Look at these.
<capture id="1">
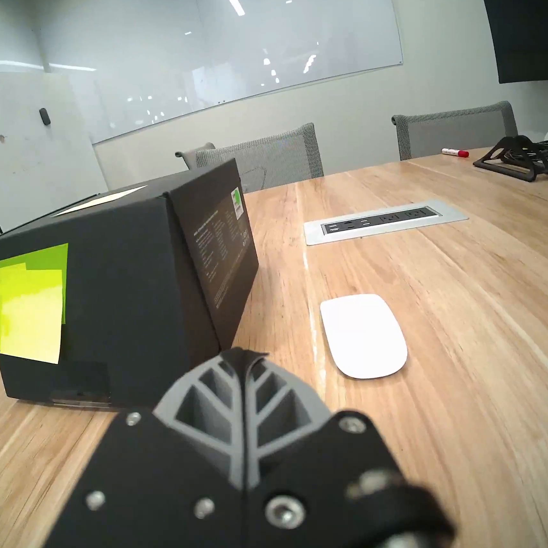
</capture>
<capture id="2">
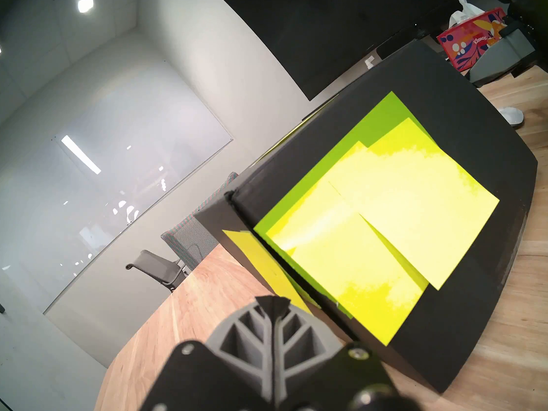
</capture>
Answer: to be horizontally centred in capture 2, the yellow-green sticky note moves left.
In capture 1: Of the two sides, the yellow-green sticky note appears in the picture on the left.
